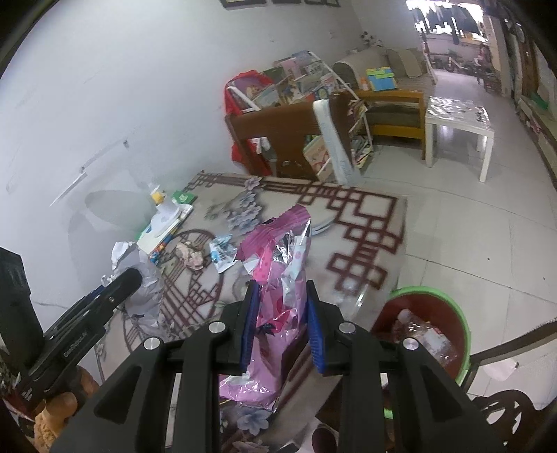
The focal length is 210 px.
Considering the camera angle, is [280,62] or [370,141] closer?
[280,62]

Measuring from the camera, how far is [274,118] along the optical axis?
0.52 metres

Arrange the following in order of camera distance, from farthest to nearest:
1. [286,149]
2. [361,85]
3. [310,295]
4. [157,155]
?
1. [361,85]
2. [157,155]
3. [286,149]
4. [310,295]

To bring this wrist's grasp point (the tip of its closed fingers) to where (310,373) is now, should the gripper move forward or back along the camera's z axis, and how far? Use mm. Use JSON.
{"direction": "forward", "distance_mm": 137}

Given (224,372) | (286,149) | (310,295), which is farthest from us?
(286,149)

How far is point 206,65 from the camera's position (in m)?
0.79

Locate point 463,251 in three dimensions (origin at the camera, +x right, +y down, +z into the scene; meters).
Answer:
(1.039, 0.091, 0.872)

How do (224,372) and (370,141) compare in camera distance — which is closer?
(224,372)

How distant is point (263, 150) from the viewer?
1.10 metres

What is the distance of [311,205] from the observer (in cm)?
48.7

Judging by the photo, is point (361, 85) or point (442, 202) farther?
point (361, 85)

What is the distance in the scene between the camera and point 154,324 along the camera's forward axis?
16.3 cm

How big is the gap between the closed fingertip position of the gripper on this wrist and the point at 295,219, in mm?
48

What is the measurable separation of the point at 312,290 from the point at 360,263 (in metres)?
0.26

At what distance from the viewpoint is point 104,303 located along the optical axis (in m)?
0.12

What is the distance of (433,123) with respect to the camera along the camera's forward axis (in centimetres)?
104.9

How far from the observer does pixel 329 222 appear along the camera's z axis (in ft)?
1.42

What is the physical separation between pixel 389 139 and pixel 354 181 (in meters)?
1.71

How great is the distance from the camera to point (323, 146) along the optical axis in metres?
1.14

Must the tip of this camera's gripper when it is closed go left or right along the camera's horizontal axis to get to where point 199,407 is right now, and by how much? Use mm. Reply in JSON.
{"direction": "left", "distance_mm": 23}

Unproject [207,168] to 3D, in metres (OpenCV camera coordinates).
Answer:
(-0.361, -0.335, 1.006)

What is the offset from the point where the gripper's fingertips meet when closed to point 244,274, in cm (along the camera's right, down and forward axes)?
(-7.2, 4.5, 31.1)

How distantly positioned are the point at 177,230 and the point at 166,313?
31.7cm

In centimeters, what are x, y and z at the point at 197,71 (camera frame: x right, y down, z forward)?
(-40.0, -80.8, 77.6)

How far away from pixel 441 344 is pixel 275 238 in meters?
0.39

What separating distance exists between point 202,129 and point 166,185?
1.083 ft

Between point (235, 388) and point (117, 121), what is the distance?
98.1 cm
